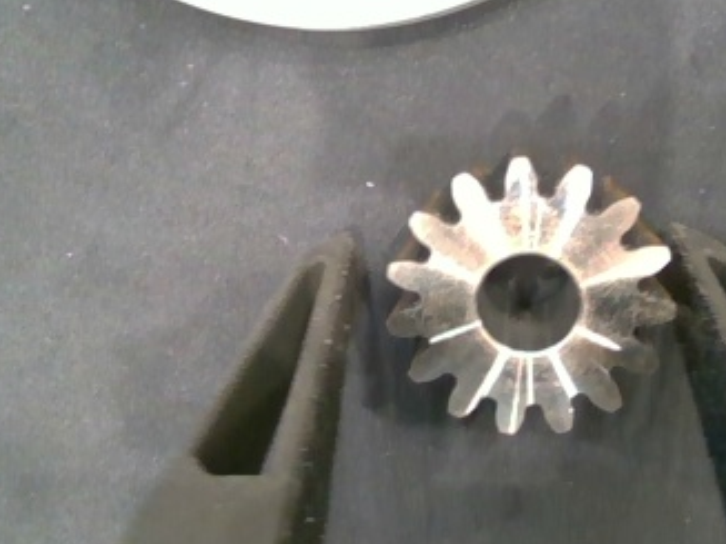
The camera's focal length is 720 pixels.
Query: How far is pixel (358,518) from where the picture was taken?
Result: 146 mm
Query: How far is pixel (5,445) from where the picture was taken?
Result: 159 mm
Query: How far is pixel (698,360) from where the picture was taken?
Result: 97 mm
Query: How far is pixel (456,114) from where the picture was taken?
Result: 122 mm
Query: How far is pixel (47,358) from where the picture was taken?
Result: 152 mm
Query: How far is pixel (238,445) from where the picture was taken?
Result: 84 mm
